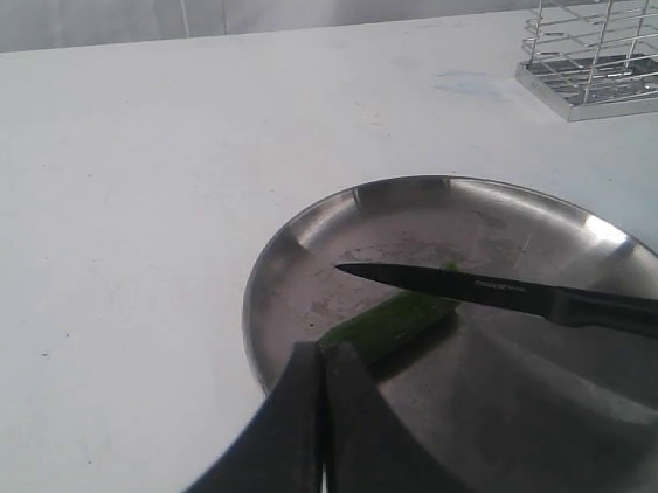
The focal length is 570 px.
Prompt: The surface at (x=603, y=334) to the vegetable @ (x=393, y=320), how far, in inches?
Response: Approx. 4.4 inches.

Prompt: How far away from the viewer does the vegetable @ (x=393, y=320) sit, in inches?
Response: Approx. 11.7 inches.

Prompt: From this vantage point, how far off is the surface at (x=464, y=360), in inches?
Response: Approx. 11.9 inches.

